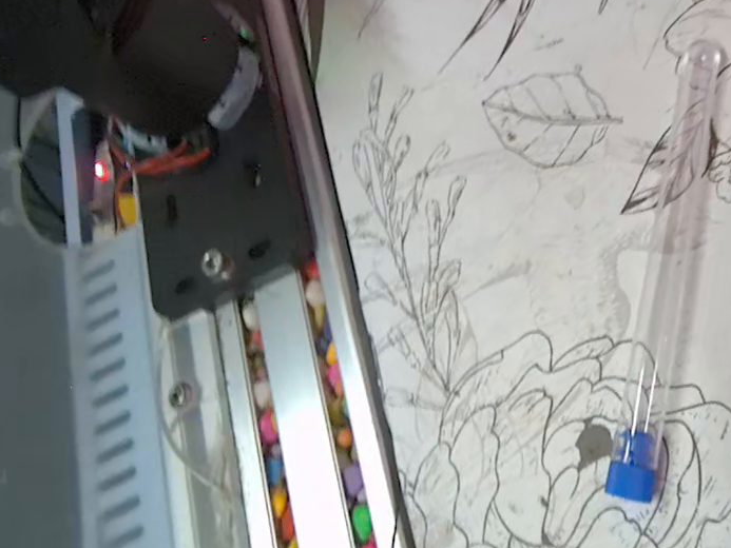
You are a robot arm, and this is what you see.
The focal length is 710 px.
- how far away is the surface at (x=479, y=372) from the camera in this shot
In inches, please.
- about 10.5 in
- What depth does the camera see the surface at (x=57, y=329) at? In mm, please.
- about 367 mm
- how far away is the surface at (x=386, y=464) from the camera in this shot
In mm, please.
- about 276 mm
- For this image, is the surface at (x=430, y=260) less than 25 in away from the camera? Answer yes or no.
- yes
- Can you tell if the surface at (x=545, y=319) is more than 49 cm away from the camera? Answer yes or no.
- no
